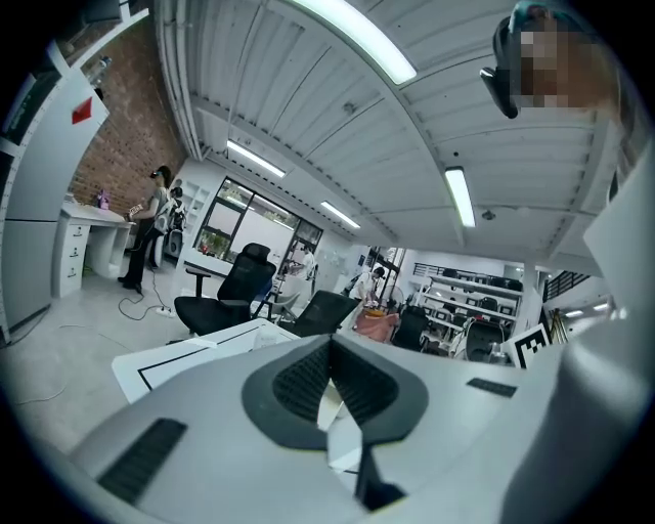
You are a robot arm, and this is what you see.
Q: How far does the camera sit from pixel <236, 148>?
A: ~2.04 m
Q: Of the two, pixel <334, 195> and pixel <415, 320>, which one is farther back?
A: Pixel <334, 195>
Q: Estimate how far from the lens pixel <222, 290> is.
A: ~1.32 m
Q: Depth reading at pixel <459, 251>?
A: ~2.91 m
